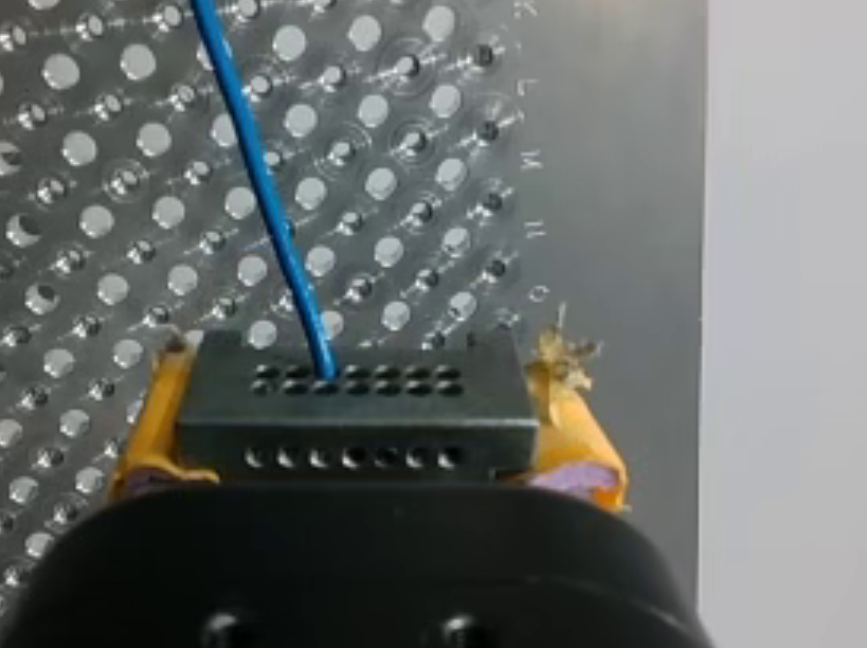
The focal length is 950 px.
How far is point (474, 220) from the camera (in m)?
0.304
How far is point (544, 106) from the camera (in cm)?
29.2
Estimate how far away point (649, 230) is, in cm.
30.9
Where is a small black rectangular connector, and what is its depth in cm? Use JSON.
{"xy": [423, 411], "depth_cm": 11.1}
